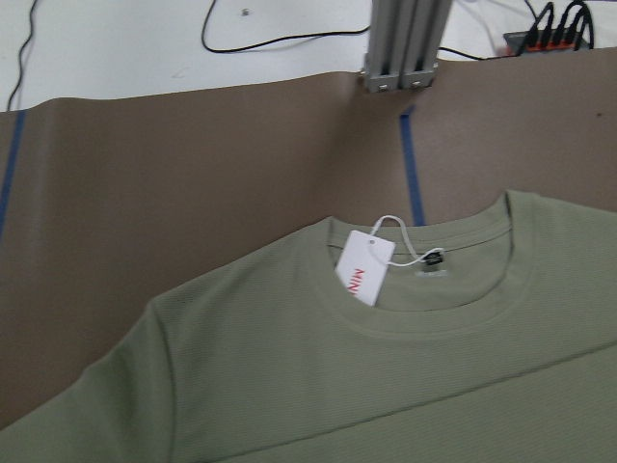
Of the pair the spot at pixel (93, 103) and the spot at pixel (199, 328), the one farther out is the spot at pixel (93, 103).
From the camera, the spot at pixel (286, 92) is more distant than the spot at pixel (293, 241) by 6.1 centimetres.
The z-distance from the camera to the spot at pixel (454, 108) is 43.9 centimetres.
